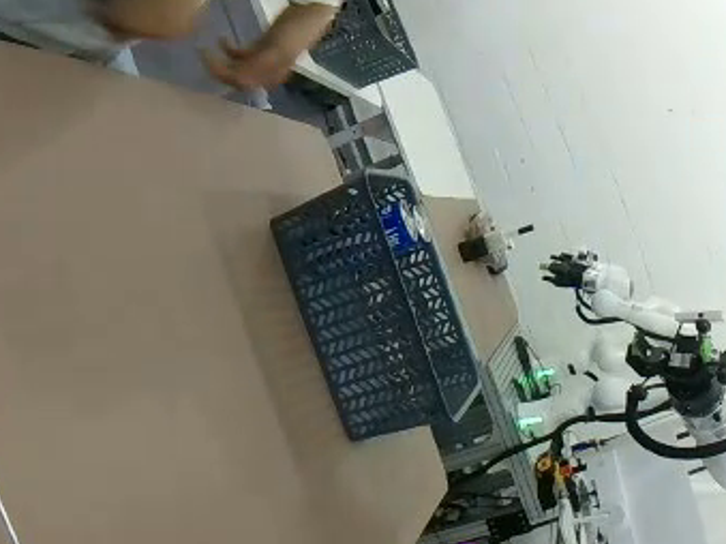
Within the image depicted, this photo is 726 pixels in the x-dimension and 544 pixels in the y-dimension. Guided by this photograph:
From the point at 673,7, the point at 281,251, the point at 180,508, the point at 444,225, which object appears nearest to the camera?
the point at 180,508

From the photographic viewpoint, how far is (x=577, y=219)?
4014mm

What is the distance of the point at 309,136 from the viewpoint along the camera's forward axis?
112.9cm

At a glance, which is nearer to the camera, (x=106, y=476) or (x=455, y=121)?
(x=106, y=476)

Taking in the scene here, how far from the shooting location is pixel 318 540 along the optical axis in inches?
28.48

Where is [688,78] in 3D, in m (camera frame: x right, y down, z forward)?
(1.657, -1.035, 3.705)

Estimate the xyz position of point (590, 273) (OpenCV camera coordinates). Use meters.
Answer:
(0.784, -0.006, 2.621)

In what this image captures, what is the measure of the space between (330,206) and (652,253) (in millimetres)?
3422

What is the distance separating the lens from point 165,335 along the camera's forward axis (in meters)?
0.609

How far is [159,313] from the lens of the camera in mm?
612

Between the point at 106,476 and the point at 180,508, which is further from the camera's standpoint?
the point at 180,508

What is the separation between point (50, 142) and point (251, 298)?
283 mm

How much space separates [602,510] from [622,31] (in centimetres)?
244.1

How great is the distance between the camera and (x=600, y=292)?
256.5 cm

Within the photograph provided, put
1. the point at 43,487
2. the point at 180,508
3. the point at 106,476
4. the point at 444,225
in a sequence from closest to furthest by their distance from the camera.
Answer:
the point at 43,487 < the point at 106,476 < the point at 180,508 < the point at 444,225

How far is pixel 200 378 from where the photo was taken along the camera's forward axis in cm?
63.3

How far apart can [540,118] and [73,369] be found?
12.436 feet

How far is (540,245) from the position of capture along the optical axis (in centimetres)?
409.8

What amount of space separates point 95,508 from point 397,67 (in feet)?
3.769

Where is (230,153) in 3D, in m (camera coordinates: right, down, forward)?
(-0.146, -0.133, 0.849)

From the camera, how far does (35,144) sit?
0.530 meters

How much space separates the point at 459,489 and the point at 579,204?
1.876 meters

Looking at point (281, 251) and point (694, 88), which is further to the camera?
point (694, 88)
